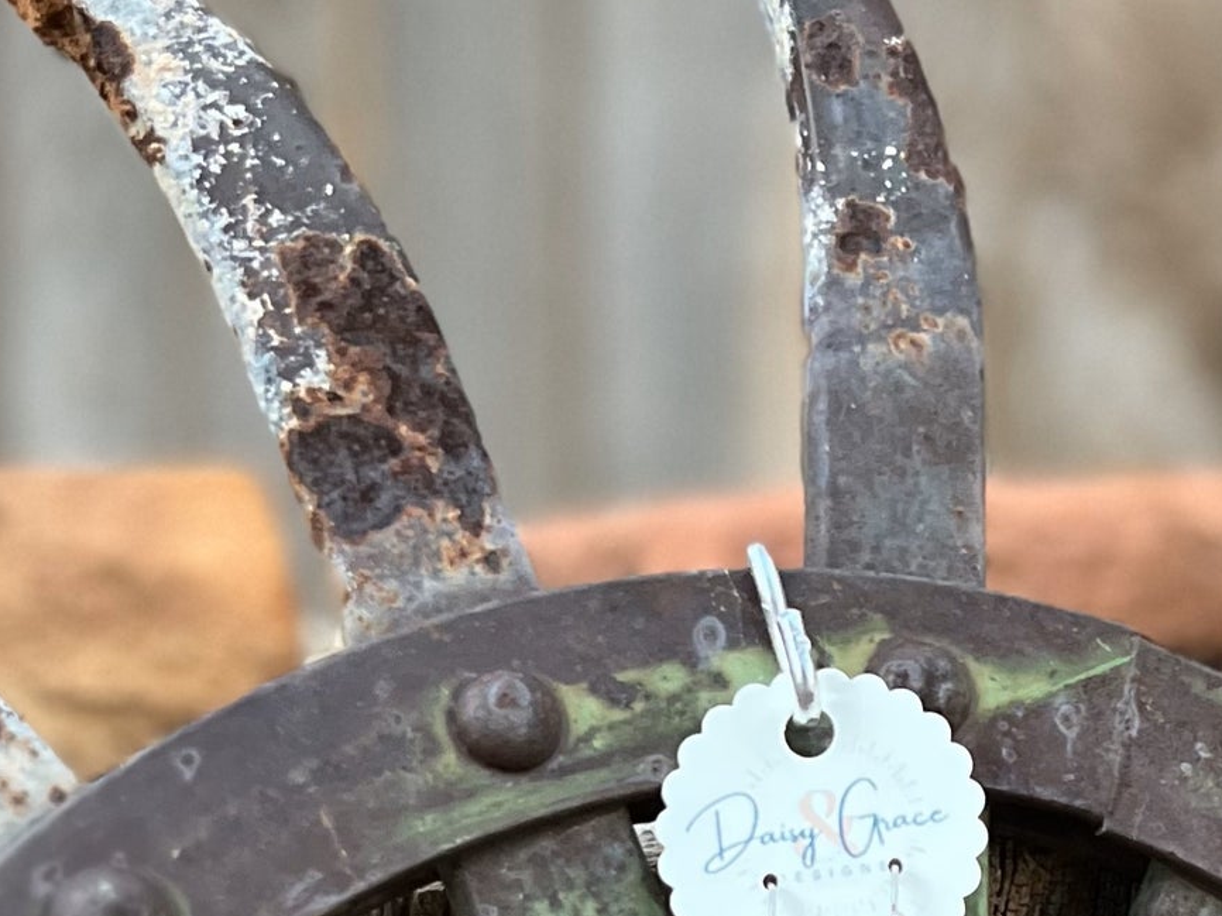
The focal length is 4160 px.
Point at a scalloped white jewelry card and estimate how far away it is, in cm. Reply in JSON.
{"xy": [821, 833], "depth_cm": 58.8}
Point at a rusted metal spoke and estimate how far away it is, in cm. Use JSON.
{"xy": [875, 465], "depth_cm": 61.4}
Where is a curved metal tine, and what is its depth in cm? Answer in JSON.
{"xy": [398, 568], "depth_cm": 59.0}
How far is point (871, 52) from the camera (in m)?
0.623
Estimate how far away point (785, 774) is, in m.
0.588
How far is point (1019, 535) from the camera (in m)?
0.910
